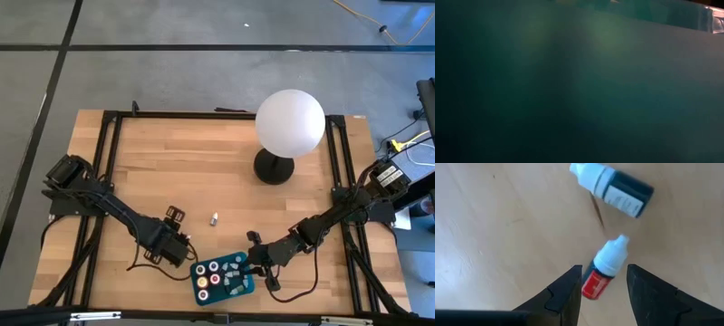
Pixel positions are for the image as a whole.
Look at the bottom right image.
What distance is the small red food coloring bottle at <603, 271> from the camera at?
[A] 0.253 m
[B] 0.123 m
B
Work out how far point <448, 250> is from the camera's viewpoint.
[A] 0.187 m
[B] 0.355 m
A
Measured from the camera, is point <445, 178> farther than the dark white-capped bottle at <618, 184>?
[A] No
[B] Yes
B
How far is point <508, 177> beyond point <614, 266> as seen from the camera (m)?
0.020 m
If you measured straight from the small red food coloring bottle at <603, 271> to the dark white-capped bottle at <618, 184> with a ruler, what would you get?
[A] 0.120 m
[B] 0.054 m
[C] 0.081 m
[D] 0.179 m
B
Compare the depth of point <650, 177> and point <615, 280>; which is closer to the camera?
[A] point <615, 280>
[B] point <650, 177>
B
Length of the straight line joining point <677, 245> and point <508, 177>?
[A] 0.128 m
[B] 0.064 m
A
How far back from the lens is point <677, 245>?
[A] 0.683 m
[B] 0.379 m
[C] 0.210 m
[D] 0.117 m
D
